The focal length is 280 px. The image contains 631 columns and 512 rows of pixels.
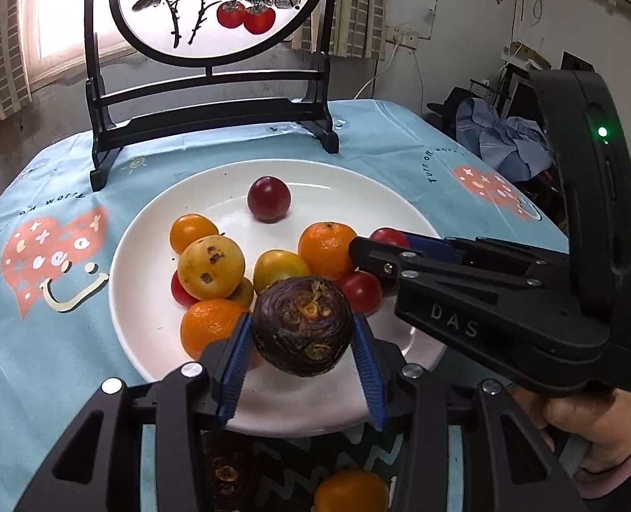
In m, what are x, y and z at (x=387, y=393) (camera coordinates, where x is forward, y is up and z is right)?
(0.070, -0.039, 0.021)

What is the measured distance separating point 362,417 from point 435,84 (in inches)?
56.25

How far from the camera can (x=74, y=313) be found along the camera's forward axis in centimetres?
15.2

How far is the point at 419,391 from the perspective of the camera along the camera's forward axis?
66 mm

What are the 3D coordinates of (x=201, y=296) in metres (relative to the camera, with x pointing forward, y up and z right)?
(0.140, -0.022, -0.062)

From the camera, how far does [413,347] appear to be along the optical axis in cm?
16.3

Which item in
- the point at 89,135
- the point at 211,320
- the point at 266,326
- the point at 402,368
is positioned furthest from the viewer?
the point at 89,135

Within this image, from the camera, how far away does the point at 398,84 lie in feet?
3.339

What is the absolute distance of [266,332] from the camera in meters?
0.104

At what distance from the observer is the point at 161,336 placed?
0.151 metres

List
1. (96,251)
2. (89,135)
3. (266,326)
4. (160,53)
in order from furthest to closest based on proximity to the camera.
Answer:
(89,135) → (160,53) → (96,251) → (266,326)

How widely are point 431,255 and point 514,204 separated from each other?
0.993 feet

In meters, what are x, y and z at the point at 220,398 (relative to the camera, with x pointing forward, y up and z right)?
(0.068, -0.041, -0.027)

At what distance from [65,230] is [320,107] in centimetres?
38.5

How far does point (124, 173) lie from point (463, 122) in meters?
1.136

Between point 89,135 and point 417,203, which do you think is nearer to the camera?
point 417,203

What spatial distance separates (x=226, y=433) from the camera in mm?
124

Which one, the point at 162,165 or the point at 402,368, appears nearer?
the point at 402,368

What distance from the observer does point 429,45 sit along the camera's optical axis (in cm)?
91.0

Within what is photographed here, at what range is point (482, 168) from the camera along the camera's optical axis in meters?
0.404

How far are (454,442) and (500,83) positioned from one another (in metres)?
1.653

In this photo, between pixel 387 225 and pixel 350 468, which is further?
pixel 387 225

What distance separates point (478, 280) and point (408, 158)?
33.5 cm
